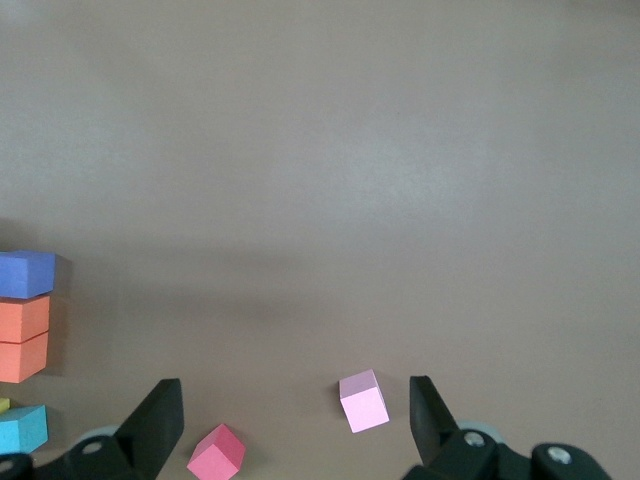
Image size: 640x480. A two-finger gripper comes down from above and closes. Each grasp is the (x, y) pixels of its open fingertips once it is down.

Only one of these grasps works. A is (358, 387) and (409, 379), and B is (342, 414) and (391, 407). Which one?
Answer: B

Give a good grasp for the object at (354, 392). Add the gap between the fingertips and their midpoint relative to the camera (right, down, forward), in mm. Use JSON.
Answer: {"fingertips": [[339, 407], [386, 391]], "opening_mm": 81, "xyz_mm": [66, 255, 622]}

